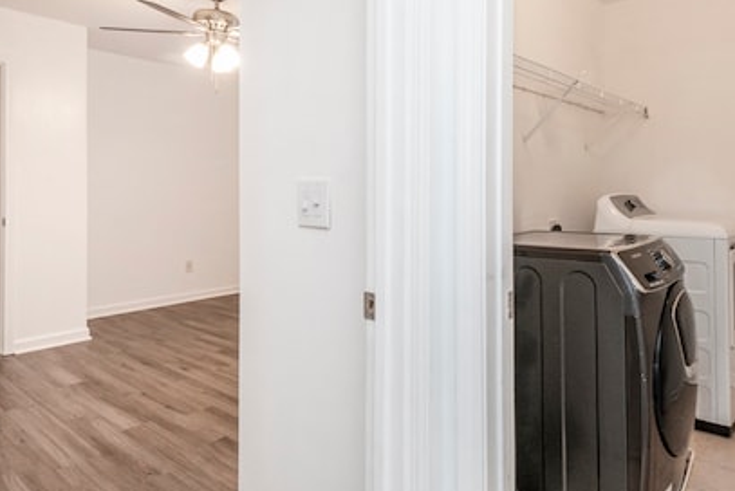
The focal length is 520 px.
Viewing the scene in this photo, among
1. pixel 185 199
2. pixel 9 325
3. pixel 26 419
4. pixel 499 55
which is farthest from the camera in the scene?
pixel 185 199

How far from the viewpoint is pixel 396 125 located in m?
0.94

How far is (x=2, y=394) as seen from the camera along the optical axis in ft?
10.8

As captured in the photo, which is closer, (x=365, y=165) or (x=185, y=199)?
(x=365, y=165)

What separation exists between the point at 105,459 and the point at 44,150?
2514mm

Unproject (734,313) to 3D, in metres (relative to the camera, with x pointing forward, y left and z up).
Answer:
(2.17, -1.68, -0.31)

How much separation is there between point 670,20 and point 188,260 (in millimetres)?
4819

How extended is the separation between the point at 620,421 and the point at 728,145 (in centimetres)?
196

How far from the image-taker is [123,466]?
94.9 inches

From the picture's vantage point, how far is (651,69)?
2.81 meters

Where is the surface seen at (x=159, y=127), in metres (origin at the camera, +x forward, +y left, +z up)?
(5.31, 1.97, 1.18)

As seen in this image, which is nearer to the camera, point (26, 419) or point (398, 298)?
point (398, 298)

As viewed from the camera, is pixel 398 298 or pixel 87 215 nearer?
pixel 398 298

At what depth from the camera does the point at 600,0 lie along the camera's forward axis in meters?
2.90

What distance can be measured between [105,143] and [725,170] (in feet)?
16.3

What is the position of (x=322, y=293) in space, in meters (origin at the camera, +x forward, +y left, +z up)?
(1.28, 0.10, -0.11)

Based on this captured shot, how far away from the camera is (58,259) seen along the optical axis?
421 centimetres

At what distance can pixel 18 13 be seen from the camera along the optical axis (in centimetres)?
379

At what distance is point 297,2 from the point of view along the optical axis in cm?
128

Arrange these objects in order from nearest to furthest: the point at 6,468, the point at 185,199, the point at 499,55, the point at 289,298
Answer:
the point at 499,55, the point at 289,298, the point at 6,468, the point at 185,199

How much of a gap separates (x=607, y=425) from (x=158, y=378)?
276 cm

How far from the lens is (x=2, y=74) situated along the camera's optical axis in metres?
3.82

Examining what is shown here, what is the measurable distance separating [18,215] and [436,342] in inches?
155
